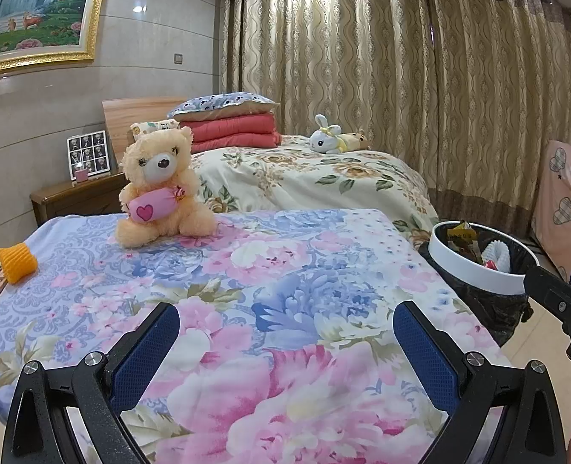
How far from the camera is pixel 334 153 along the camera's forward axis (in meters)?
1.221

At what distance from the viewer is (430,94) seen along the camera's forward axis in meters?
1.469

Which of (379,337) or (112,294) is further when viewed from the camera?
(112,294)

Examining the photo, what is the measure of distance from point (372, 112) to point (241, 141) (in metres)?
1.002

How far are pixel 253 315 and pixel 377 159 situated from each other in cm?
99.9

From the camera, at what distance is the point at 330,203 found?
90.0 centimetres

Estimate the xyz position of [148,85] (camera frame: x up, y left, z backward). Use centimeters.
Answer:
(106.5, 99.6, -150.6)

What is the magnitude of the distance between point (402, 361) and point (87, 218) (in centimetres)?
69.9

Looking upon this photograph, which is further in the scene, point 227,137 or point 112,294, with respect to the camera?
point 227,137

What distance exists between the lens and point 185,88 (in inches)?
72.98

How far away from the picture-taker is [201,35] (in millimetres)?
1792

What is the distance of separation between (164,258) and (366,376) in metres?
0.318

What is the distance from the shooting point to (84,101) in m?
1.092

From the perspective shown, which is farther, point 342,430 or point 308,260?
point 308,260

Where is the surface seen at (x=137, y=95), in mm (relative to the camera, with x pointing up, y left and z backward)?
(953, 1036, -1453)

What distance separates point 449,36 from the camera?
122.9 cm

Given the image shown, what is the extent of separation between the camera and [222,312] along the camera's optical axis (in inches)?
10.50
